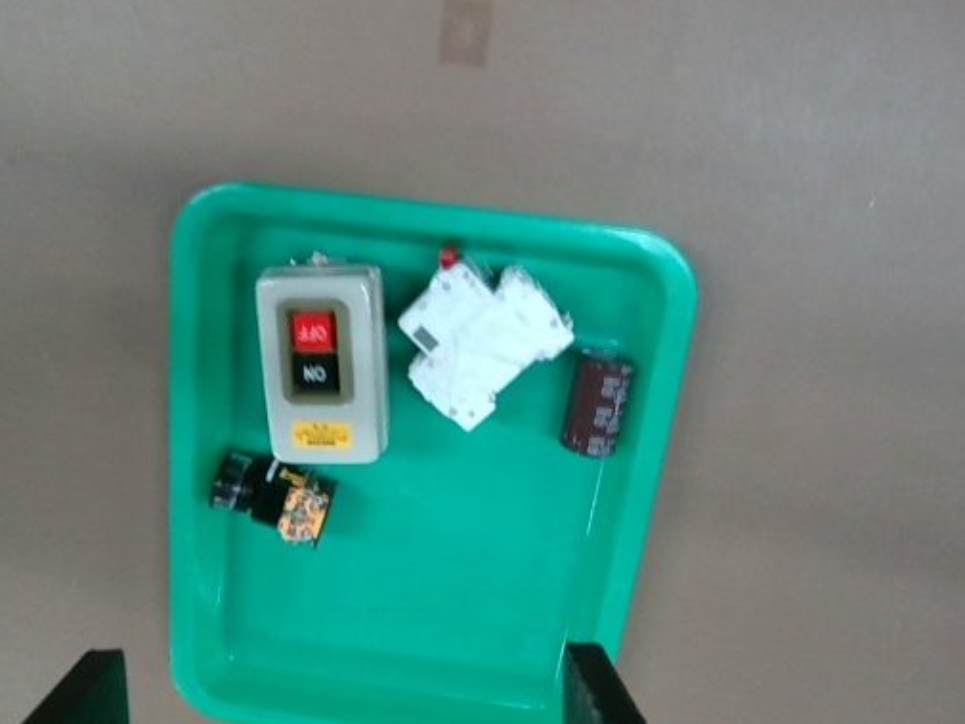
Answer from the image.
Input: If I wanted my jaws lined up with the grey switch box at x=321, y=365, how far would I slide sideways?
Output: Close to 2.6 cm left.
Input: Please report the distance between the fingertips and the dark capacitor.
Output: Close to 24.6 cm.
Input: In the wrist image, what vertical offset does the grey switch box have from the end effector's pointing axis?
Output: Shift 5.2 cm up to line up.
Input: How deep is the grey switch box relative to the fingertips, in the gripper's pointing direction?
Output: Estimated 20.0 cm.
